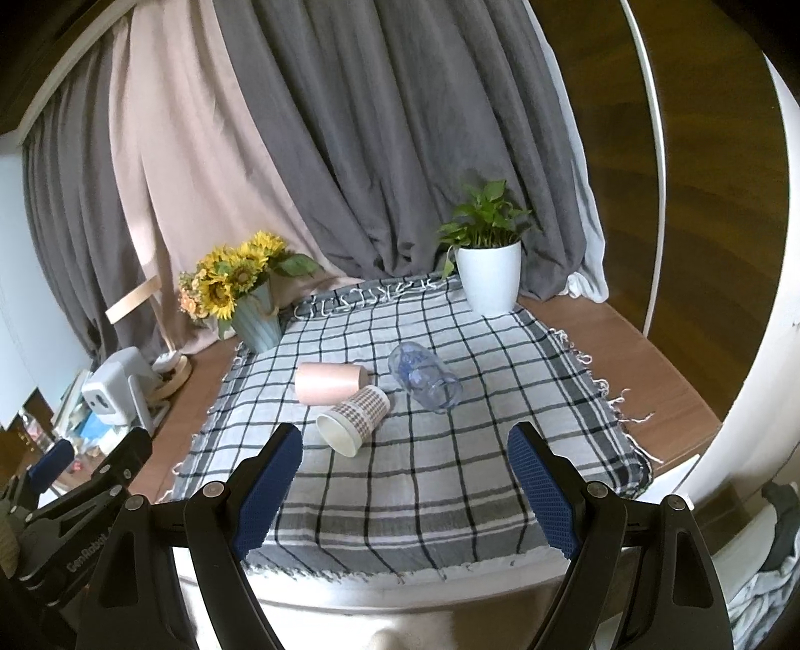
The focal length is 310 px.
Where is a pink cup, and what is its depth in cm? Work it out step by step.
Position in the image: (320, 384)
Endpoints: (294, 384), (366, 384)
Span in the image = 366 - 294 = 72 px
Actual span: about 11.6 cm
Depth = focal length * actual span / span in the image = 310 * 11.6 / 72 = 49.9 cm
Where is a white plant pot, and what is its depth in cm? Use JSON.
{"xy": [490, 271], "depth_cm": 56.7}
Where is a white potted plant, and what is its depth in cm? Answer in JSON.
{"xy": [484, 233], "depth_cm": 56.8}
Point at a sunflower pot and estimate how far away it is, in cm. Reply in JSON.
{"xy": [256, 326], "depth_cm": 66.4}
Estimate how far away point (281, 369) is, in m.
0.62
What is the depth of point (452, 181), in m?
0.64
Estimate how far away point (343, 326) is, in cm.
72.7
